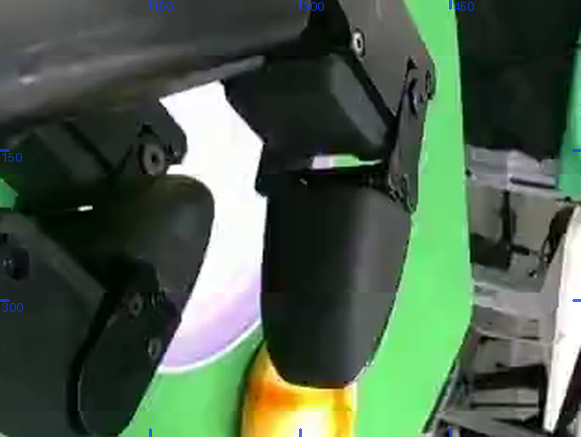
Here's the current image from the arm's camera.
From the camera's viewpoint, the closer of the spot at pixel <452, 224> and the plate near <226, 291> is the plate near <226, 291>.
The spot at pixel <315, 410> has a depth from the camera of 42 centimeters.
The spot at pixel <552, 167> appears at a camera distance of 109 centimeters.
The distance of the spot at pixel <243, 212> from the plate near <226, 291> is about 4 centimeters.
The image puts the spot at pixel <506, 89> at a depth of 102 centimeters.
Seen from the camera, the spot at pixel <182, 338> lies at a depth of 34 centimeters.
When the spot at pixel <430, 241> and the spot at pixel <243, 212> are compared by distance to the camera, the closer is the spot at pixel <243, 212>.
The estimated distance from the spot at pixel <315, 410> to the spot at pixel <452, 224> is 35 centimeters.
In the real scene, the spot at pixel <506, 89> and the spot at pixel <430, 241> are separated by 44 centimeters, point to point.
